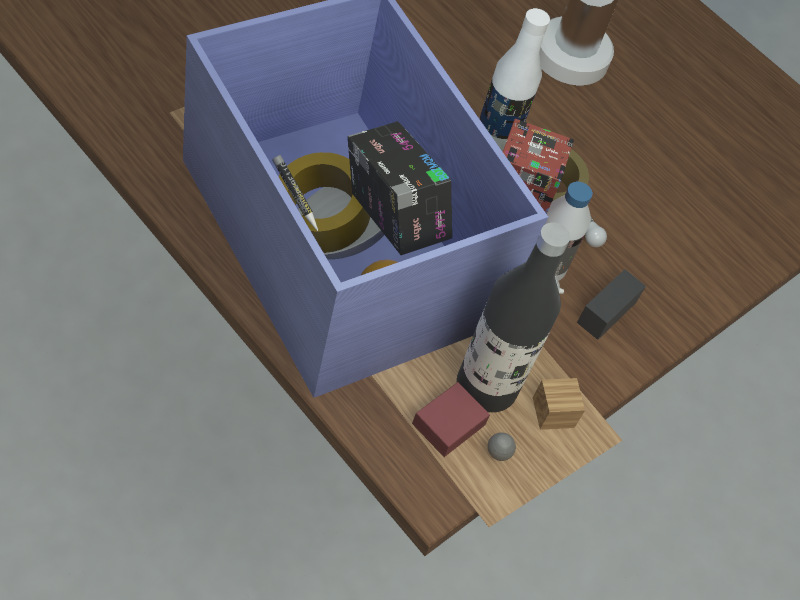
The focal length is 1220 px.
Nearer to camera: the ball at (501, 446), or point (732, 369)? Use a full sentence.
Checking the ball at (501, 446) against point (732, 369), the one with less depth is the ball at (501, 446).

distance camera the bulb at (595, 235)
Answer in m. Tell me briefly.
The bulb at (595, 235) sits 1.58m from the camera.

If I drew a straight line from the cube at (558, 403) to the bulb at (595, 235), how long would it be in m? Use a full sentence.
In the real scene, the cube at (558, 403) and the bulb at (595, 235) are separated by 0.28m, point to point.

